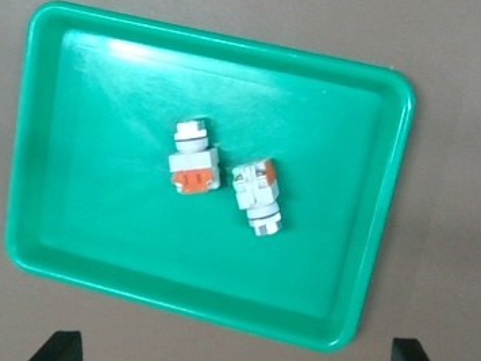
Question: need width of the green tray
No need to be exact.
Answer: ~13 in

